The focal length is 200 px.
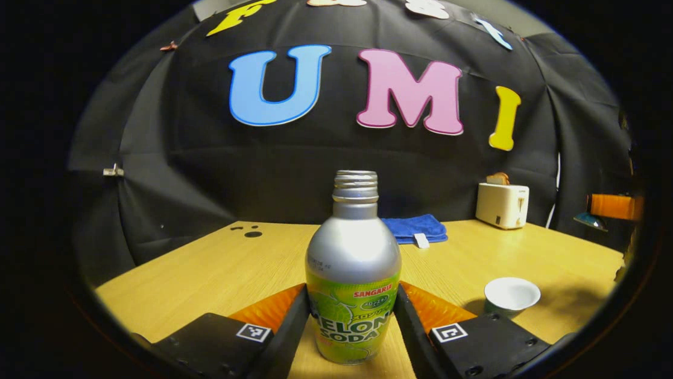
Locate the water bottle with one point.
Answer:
[353,253]

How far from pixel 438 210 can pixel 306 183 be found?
0.44m

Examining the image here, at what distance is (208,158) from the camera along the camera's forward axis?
0.52 metres

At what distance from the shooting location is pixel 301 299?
108mm

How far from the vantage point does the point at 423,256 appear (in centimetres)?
35.0

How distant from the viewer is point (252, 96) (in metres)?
0.47

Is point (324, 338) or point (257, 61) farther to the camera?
point (257, 61)

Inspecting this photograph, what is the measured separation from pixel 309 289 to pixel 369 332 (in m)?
0.06

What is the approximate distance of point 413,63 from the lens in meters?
0.45

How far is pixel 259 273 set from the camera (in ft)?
0.94

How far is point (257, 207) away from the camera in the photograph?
1.898 feet

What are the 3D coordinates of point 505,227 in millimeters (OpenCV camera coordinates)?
(545, 137, 437)

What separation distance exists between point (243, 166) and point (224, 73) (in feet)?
1.28

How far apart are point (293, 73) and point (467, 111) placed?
570 millimetres

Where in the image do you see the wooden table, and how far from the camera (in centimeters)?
(208,271), 26.8 centimeters

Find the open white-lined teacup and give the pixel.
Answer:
(511, 295)

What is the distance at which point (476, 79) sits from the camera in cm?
45.2

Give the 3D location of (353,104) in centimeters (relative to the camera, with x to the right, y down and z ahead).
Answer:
(4.2, -27.0, 48.7)

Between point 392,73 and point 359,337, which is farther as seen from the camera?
point 392,73

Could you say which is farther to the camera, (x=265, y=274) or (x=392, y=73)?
(x=392, y=73)
